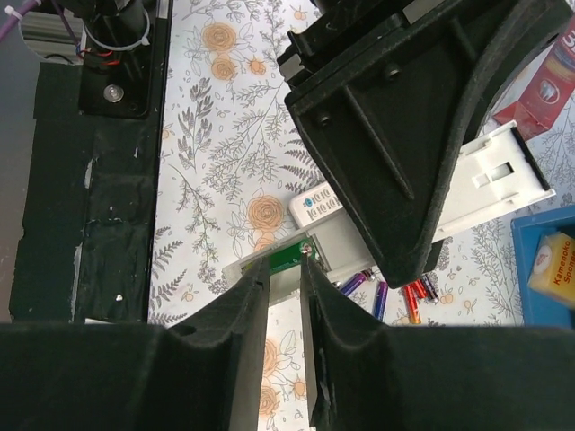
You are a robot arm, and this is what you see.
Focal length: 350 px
less depth (the point at (358, 221) vs the point at (94, 283)) - the point at (358, 221)
the point at (139, 16) to the point at (358, 221) dist - 34.6 centimeters
lens-to-point at (296, 212) distance - 36.3 centimeters
estimated depth of the point at (395, 275) - 13.8 centimeters
closest to lens, the point at (430, 21) or the point at (194, 58) - the point at (430, 21)
distance the point at (194, 58) to the point at (430, 21) - 34.8 centimeters
the point at (139, 16) camera depth - 35.3 centimeters
